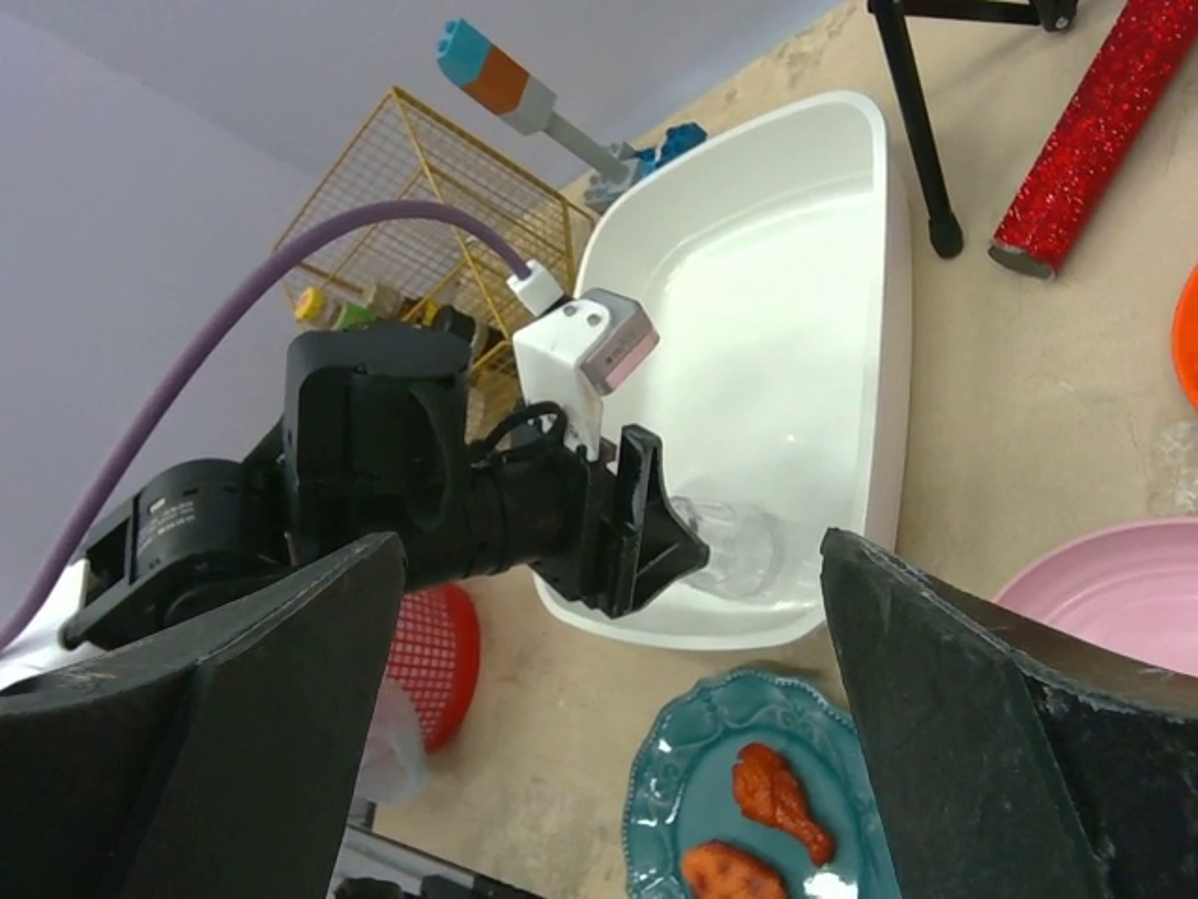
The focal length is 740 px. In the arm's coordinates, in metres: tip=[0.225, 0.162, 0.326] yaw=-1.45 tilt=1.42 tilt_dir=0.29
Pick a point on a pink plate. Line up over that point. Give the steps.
Pink plate: pixel (1116, 589)
Where the gripper would land: (1104, 706)
Gap right in the image ≈ 0.021 m
Gap up in the image ≈ 0.049 m
Image right, in the arm's axes = (cos(yaw), sin(yaw)) = (cos(-1.45), sin(-1.45)) = (0.121, -0.993)
Image up, in the arm's axes = (-sin(yaw), cos(yaw)) = (0.993, 0.121)
Move = gap right × image right + gap up × image up = 0.021 × (0.121, -0.993) + 0.049 × (0.993, 0.121) = (0.051, -0.015) m
Goal = tip + move = (0.225, 0.162) + (0.051, -0.015) = (0.276, 0.147) m
Length of the move = √(0.051² + (-0.015)²) = 0.053 m
Already lined up (within 0.02 m)? 0.053 ≥ 0.02, so no
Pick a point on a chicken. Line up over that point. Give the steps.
Chicken: pixel (768, 791)
Where the gripper would land: (1104, 706)
Gap right in the image ≈ -0.170 m
Gap up in the image ≈ -0.032 m
Image right, in the arm's axes = (cos(yaw), sin(yaw)) = (cos(-1.45), sin(-1.45)) = (0.121, -0.993)
Image up, in the arm's axes = (-sin(yaw), cos(yaw)) = (0.993, 0.121)
Move = gap right × image right + gap up × image up = -0.170 × (0.121, -0.993) + (-0.032) × (0.993, 0.121) = (-0.052, 0.165) m
Goal = tip + move = (0.225, 0.162) + (-0.052, 0.165) = (0.173, 0.327) m
Length of the move = √((-0.052)² + 0.165²) = 0.173 m
Already lined up (within 0.02 m)? 0.173 ≥ 0.02, so no
